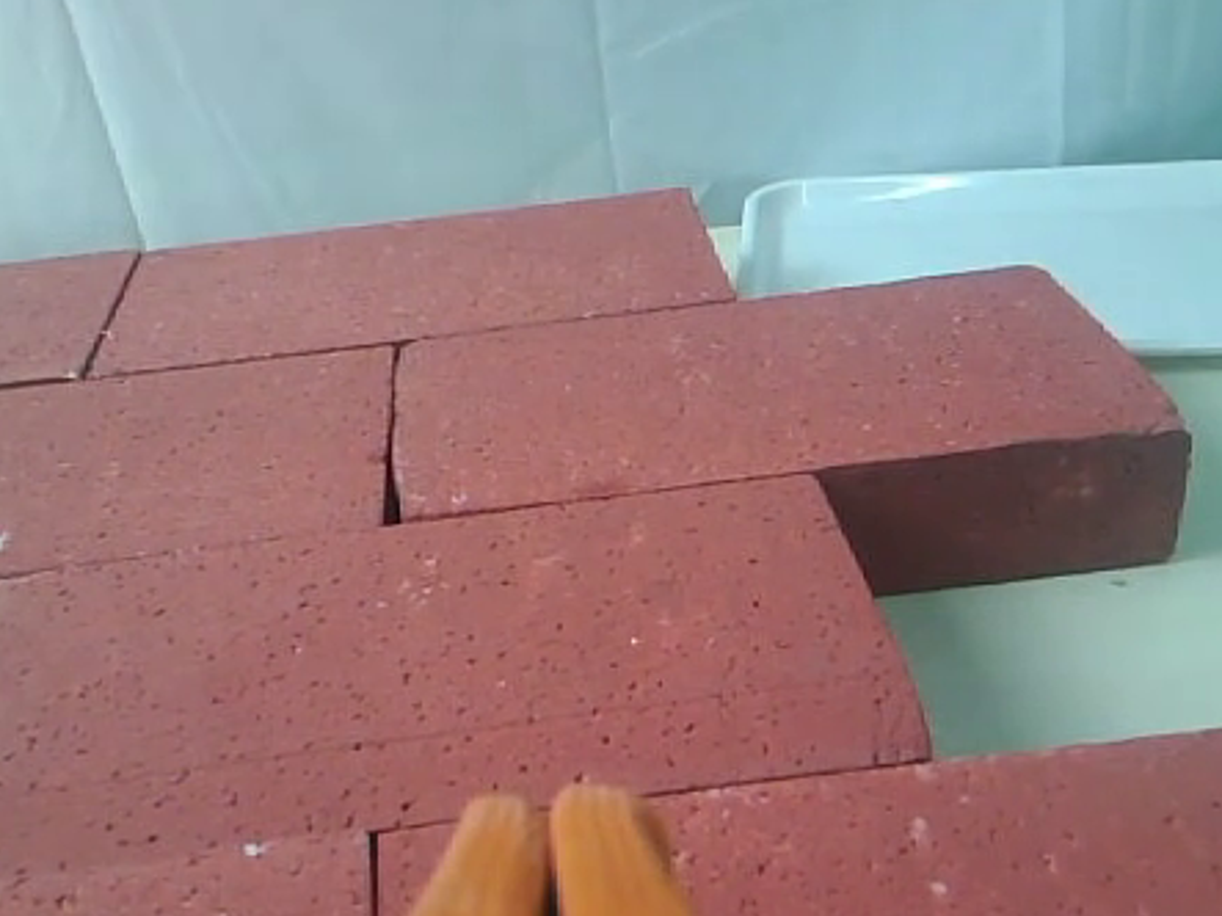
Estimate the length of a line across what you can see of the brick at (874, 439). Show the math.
Actual span: about 23.0 cm
Edge pixels: (401, 497), (1171, 404)
Span in the image = sqrt((1171 - 401)^2 + (497 - 404)^2) = 776 px
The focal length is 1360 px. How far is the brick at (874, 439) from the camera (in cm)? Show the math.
Distance from the camera = focal length * actual span / span in the image = 1360 * 23.0 / 776 = 40.3 cm
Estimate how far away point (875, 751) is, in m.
0.300
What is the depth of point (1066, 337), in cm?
44.5
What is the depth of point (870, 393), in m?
0.427
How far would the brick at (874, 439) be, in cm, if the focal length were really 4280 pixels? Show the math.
Distance from the camera = focal length * actual span / span in the image = 4280 * 23.0 / 776 = 126.9 cm
